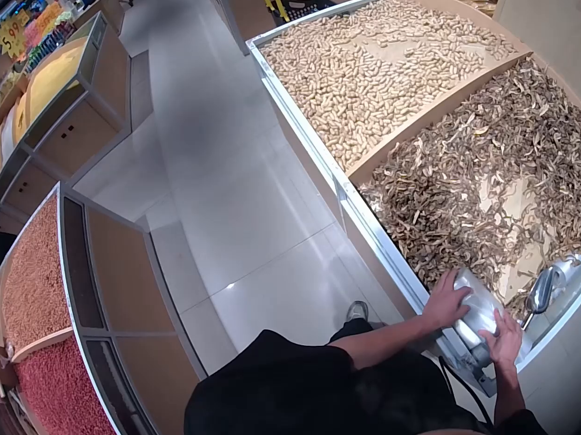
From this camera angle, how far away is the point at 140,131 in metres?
2.373

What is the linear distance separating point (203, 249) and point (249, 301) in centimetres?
47.0

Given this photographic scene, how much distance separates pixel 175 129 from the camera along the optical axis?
2.295 meters

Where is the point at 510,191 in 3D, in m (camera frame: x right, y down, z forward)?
(0.586, -0.059, 0.597)

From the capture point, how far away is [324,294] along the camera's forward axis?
1.494 metres

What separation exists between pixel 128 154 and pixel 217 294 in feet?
5.293

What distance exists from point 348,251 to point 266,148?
0.938 metres

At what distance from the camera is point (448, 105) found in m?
0.664

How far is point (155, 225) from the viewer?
1.943 metres

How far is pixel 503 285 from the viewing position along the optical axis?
59.1cm

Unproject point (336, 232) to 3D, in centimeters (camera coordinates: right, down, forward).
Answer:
(25.5, 8.5, 158.3)

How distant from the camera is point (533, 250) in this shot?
573mm

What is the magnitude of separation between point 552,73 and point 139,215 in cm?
252.1

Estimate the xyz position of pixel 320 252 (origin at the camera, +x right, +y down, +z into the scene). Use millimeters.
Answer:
(163, 194, 1579)

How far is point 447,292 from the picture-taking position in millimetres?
543

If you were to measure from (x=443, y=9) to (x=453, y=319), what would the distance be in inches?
44.46

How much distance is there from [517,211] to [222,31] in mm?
3457

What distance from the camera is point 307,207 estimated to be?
5.604 feet
